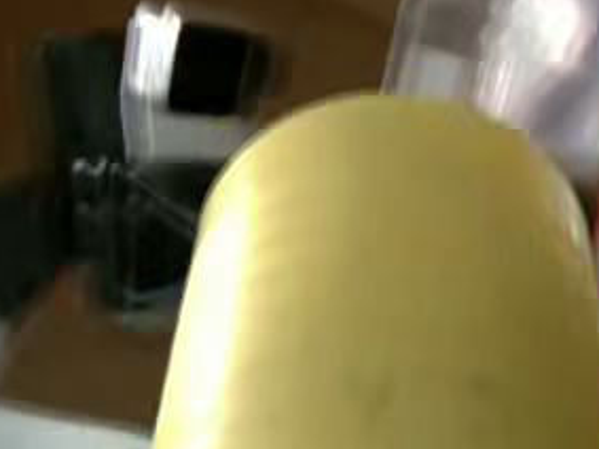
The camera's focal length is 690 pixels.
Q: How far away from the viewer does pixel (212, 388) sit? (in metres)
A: 0.082 m
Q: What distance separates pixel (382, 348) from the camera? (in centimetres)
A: 7.6 cm
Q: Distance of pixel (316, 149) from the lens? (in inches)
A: 3.6 in
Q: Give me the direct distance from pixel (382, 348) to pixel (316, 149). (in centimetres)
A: 3.0 cm
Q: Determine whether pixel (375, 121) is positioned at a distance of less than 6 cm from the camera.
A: no
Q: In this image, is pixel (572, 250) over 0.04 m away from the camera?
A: yes
